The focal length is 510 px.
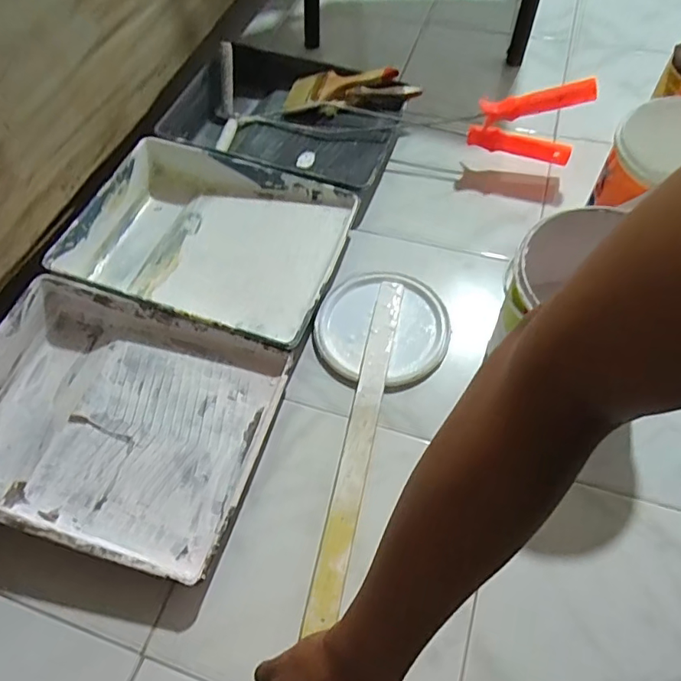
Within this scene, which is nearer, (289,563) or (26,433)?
(289,563)

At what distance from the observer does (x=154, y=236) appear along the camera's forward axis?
80.0 cm

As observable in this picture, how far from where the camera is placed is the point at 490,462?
297mm

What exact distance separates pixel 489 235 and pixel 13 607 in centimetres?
78.9

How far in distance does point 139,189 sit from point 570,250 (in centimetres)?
65.1

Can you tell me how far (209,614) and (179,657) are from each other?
45 mm

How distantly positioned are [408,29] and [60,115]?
27.51 inches

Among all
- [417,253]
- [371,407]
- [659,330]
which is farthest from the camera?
[417,253]

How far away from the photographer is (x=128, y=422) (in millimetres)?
611

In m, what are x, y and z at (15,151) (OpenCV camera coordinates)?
(-0.391, -0.227, 0.617)

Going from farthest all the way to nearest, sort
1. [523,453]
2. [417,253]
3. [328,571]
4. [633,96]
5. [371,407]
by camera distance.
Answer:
[633,96] → [417,253] → [371,407] → [328,571] → [523,453]

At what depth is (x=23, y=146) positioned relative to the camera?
2.053 ft

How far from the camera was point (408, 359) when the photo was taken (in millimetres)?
660

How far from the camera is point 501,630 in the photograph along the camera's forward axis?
506 mm

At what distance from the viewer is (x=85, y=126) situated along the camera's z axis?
0.721 m

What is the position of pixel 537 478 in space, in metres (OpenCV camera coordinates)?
(0.115, 0.081, 0.301)

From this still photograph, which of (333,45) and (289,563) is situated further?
(333,45)

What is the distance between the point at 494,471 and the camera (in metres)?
0.300

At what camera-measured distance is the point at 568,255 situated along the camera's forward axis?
60.0cm

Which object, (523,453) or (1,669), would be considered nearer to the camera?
(523,453)

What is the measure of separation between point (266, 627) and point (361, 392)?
0.861ft

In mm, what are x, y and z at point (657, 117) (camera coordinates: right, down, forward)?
(382, -269, 619)

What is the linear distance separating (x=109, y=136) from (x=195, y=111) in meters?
0.183
